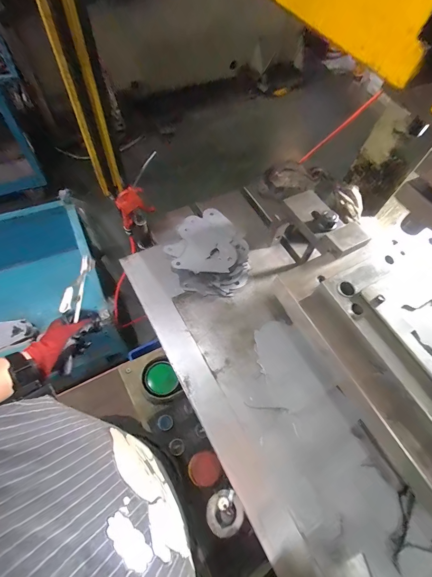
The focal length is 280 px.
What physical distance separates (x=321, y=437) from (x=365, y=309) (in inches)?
10.10

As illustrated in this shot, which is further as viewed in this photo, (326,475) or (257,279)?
(257,279)

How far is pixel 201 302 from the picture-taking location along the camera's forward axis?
64.1 cm

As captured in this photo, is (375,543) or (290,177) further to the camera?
(290,177)

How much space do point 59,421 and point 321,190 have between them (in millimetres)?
771

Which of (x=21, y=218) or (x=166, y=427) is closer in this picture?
(x=166, y=427)

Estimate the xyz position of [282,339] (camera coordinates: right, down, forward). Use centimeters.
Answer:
(14.2, 10.8, 60.5)

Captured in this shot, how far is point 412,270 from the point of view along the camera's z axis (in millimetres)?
489

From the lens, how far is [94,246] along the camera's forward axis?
71.09 inches

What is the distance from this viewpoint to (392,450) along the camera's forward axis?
515mm

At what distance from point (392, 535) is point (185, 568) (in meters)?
0.41

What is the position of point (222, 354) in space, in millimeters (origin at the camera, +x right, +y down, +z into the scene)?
(13, 137, 588)

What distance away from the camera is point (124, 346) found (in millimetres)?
1421

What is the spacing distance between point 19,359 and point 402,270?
2.140 ft

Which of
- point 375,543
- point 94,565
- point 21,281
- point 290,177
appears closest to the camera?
point 94,565

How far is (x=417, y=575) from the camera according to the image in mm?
433

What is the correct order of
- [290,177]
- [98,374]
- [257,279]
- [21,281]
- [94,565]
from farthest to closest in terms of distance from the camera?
[21,281], [98,374], [290,177], [257,279], [94,565]

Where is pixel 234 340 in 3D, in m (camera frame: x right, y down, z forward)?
(0.039, 0.110, 0.603)

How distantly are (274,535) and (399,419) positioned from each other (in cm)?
27.5

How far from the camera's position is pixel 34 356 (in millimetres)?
485

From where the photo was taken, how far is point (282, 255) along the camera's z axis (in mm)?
733

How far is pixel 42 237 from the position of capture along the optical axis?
1.49 metres

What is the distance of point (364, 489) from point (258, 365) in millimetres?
272
